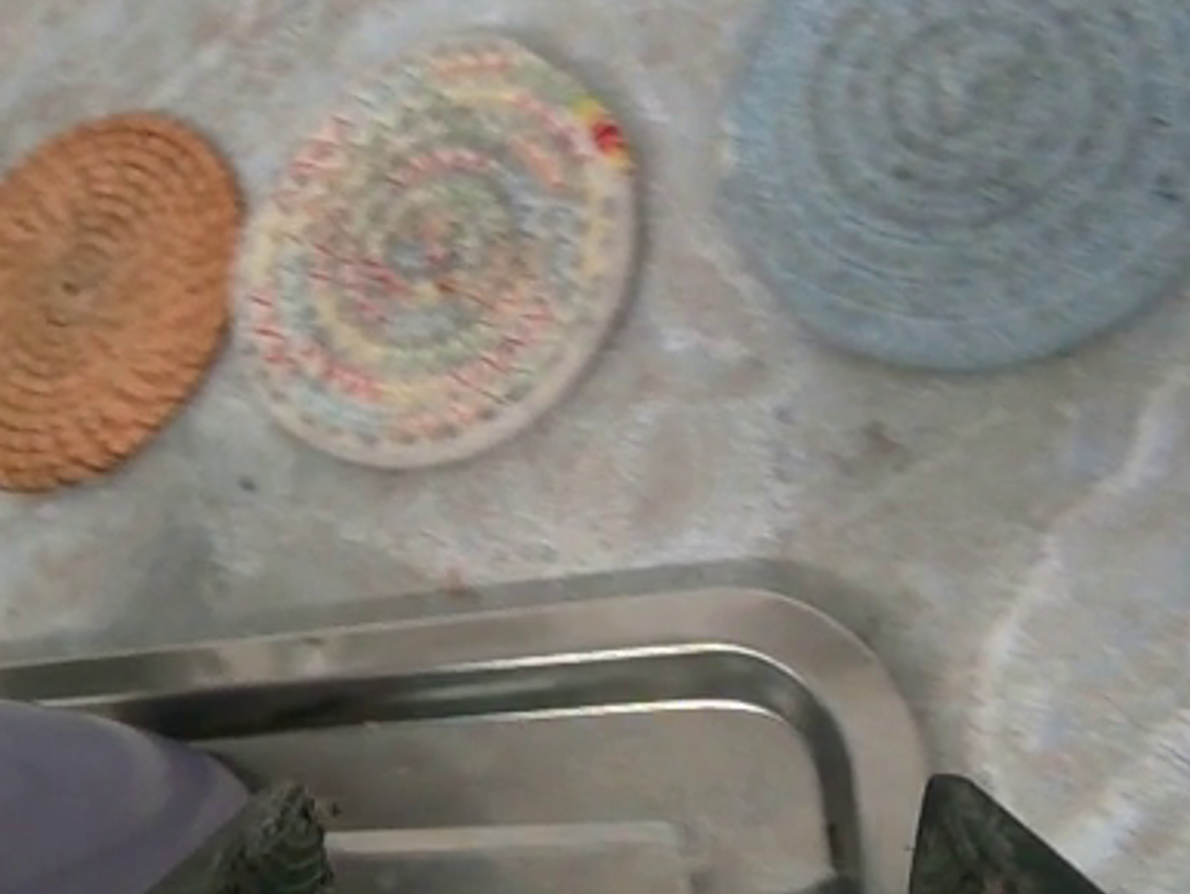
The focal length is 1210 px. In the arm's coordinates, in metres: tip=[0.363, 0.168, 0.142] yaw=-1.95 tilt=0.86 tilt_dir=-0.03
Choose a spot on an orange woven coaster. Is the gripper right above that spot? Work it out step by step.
Orange woven coaster: pixel (75, 303)
Going straight down, the gripper lands at: (878, 838)
Error right in the image ≈ -0.201 m
Error up in the image ≈ 0.132 m
Image right, in the arm's axes = (cos(yaw), sin(yaw)) = (cos(-1.95), sin(-1.95)) = (-0.370, -0.929)
Image up, in the arm's axes = (-sin(yaw), cos(yaw)) = (0.929, -0.370)
Move = error right × image right + error up × image up = -0.201 × (-0.370, -0.929) + 0.132 × (0.929, -0.370) = (0.197, 0.138) m
Target = tip + move = (0.363, 0.168) + (0.197, 0.138) = (0.560, 0.306) m
Length of the move = √(0.197² + 0.138²) = 0.241 m
Lined up (within 0.02 m)? 0.241 ≥ 0.02, so no
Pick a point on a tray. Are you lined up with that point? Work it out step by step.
Tray: pixel (642, 722)
Going straight down, the gripper lands at: (878, 838)
Error right in the image ≈ -0.046 m
Error up in the image ≈ 0.020 m
Image right, in the arm's axes = (cos(yaw), sin(yaw)) = (cos(-1.95), sin(-1.95)) = (-0.370, -0.929)
Image up, in the arm's axes = (-sin(yaw), cos(yaw)) = (0.929, -0.370)
Move = error right × image right + error up × image up = -0.046 × (-0.370, -0.929) + 0.020 × (0.929, -0.370) = (0.036, 0.035) m
Target = tip + move = (0.363, 0.168) + (0.036, 0.035) = (0.399, 0.203) m
Length of the move = √(0.036² + 0.035²) = 0.050 m
Lined up (within 0.02 m)? 0.050 ≥ 0.02, so no
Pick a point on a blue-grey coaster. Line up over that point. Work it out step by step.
Blue-grey coaster: pixel (988, 118)
Going straight down, the gripper lands at: (878, 838)
Error right in the image ≈ 0.031 m
Error up in the image ≈ 0.134 m
Image right, in the arm's axes = (cos(yaw), sin(yaw)) = (cos(-1.95), sin(-1.95)) = (-0.370, -0.929)
Image up, in the arm's axes = (-sin(yaw), cos(yaw)) = (0.929, -0.370)
Move = error right × image right + error up × image up = 0.031 × (-0.370, -0.929) + 0.134 × (0.929, -0.370) = (0.113, -0.078) m
Target = tip + move = (0.363, 0.168) + (0.113, -0.078) = (0.476, 0.090) m
Length of the move = √(0.113² + (-0.078)²) = 0.137 m
Lined up before the move (within 0.02 m)? 0.137 ≥ 0.02, so no
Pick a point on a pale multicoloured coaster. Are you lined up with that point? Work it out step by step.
Pale multicoloured coaster: pixel (433, 248)
Going straight down, the gripper lands at: (878, 838)
Error right in the image ≈ -0.093 m
Error up in the image ≈ 0.128 m
Image right, in the arm's axes = (cos(yaw), sin(yaw)) = (cos(-1.95), sin(-1.95)) = (-0.370, -0.929)
Image up, in the arm's axes = (-sin(yaw), cos(yaw)) = (0.929, -0.370)
Move = error right × image right + error up × image up = -0.093 × (-0.370, -0.929) + 0.128 × (0.929, -0.370) = (0.153, 0.039) m
Target = tip + move = (0.363, 0.168) + (0.153, 0.039) = (0.516, 0.207) m
Length of the move = √(0.153² + 0.039²) = 0.158 m
Lined up (within 0.02 m)? 0.158 ≥ 0.02, so no
